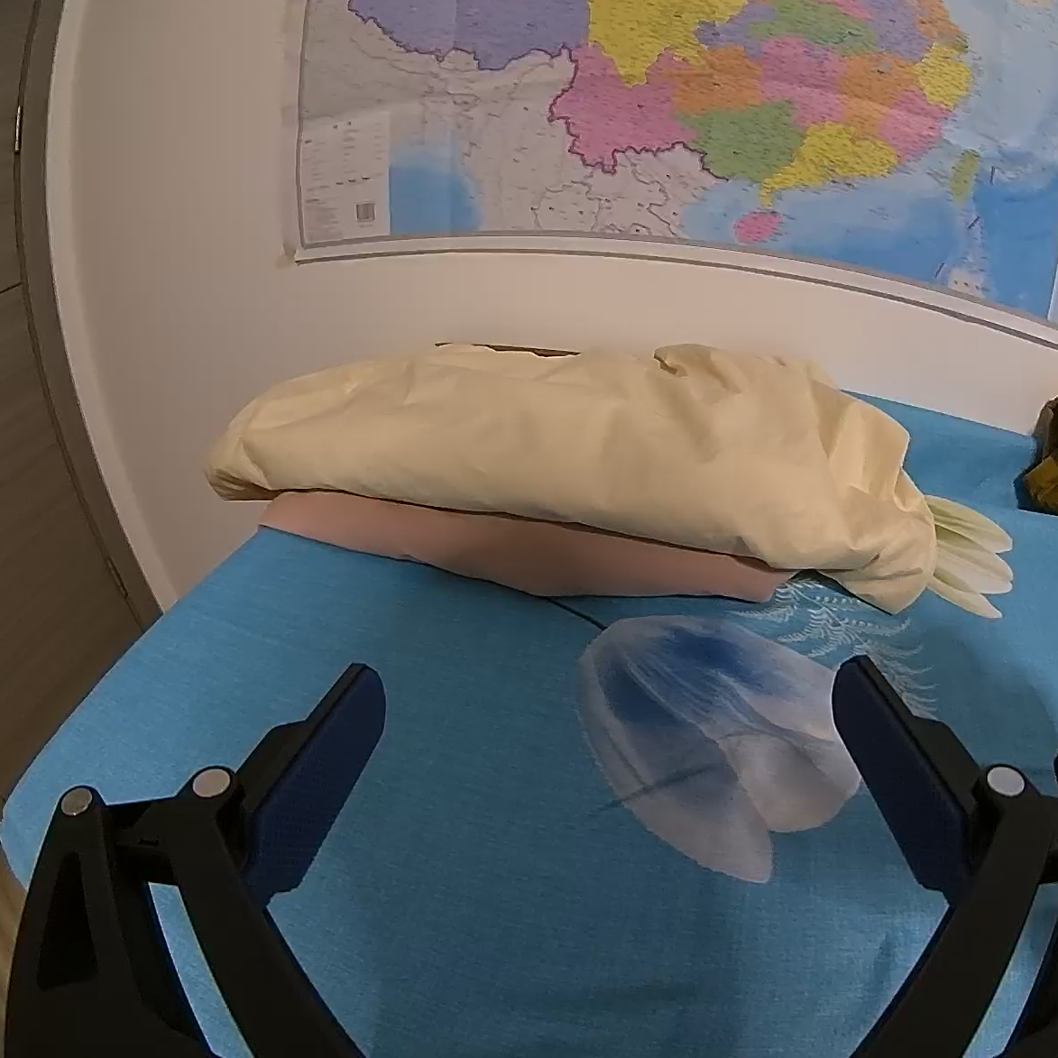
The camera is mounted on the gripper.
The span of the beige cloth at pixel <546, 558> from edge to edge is 36 mm.
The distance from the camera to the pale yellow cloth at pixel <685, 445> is 264 mm.
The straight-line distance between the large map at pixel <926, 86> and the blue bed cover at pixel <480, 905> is 579 mm.
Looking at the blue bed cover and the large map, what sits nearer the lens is the blue bed cover.
